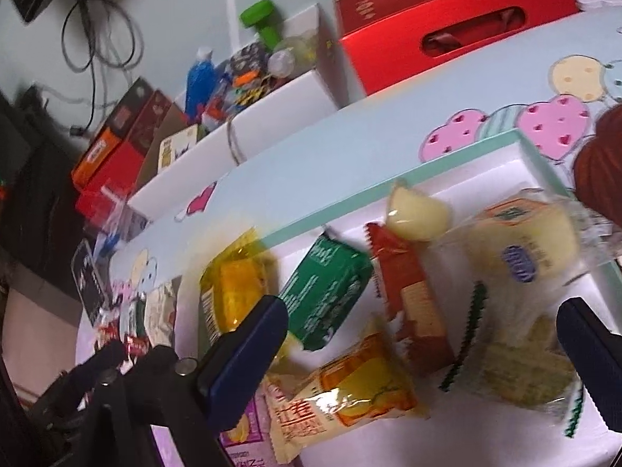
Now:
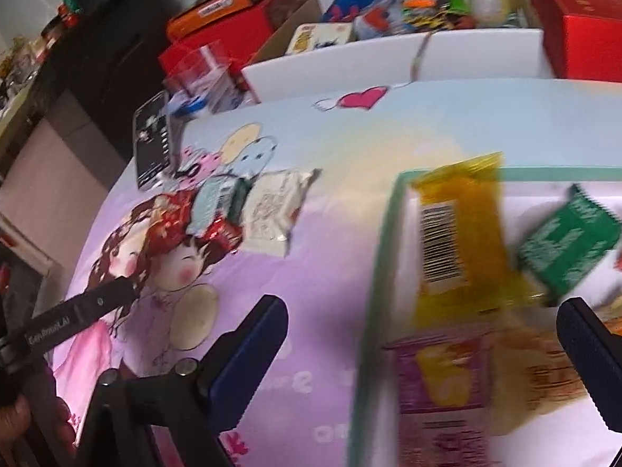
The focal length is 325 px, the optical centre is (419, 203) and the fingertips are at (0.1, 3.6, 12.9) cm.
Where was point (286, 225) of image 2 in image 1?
[167, 328]
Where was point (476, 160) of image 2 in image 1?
[237, 242]
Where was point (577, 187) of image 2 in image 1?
[327, 228]
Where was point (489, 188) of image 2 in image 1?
[258, 259]
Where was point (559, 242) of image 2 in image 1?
[299, 294]
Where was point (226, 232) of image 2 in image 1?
[138, 345]
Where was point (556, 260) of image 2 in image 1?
[295, 312]
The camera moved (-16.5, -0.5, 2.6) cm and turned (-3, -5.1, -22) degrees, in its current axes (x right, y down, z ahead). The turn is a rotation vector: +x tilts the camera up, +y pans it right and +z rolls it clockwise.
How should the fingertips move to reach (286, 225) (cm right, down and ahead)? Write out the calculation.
Same point in image 1: (167, 328)
Lens distortion: too large to triangulate
Depth ≈ 25.4 cm
Right of the camera ≈ -11.0 cm
Down from the camera ≈ 1.8 cm
From the fingertips = (right, down, depth) − fingertips = (-11.0, 1.8, 25.4) − (0.1, 3.6, 12.9) = (-11.1, -1.8, 12.5) cm
Is that point where the fingertips would close? no
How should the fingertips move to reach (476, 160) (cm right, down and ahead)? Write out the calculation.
Same point in image 1: (237, 242)
Lens distortion: too large to triangulate
Depth ≈ 21.3 cm
Right of the camera = (x − centre x) × depth ÷ focal length = (476 − 419) × 21.3 ÷ 325 = 3.7 cm
Down from the camera = (y − centre y) × depth ÷ focal length = (160 − 203) × 21.3 ÷ 325 = -2.8 cm
From the fingertips = (right, down, depth) − fingertips = (3.7, -2.8, 21.3) − (0.1, 3.6, 12.9) = (3.6, -6.4, 8.4) cm
Is that point where the fingertips would close? no
